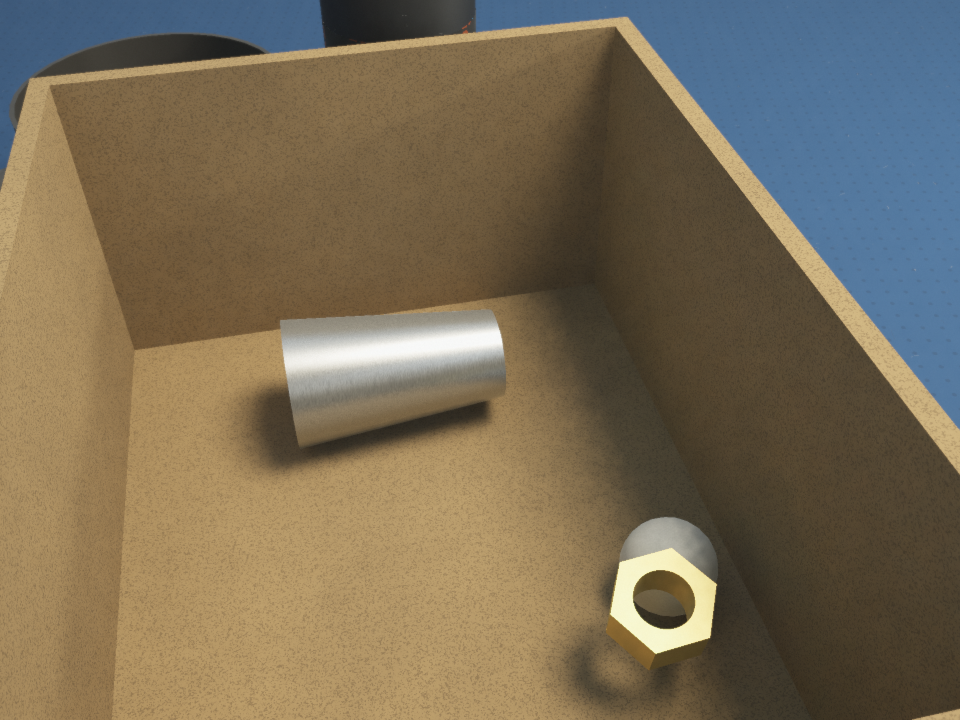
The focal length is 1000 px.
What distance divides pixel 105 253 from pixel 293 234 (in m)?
0.100

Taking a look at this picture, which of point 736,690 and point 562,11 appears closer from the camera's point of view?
point 736,690

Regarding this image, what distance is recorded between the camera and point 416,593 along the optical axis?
0.456 metres

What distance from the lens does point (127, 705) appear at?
1.365 feet

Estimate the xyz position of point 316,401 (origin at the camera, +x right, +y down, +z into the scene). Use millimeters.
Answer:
(-79, 20, 484)

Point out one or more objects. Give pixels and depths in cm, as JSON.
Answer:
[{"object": "nut", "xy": [670, 581], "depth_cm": 40.4}]

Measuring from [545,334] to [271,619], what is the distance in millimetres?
235

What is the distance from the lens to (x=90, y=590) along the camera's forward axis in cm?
40.9

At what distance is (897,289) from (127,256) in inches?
18.10

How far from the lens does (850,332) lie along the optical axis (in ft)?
1.090

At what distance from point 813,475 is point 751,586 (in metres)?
0.096

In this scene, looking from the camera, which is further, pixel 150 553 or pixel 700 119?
pixel 150 553

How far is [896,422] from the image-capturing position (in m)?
0.313

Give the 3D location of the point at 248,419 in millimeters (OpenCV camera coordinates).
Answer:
(-125, 32, 541)

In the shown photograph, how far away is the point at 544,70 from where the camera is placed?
523 millimetres

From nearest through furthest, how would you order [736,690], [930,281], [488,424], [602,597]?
[736,690] → [602,597] → [488,424] → [930,281]

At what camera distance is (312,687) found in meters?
0.421

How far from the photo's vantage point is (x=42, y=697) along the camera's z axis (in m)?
0.330
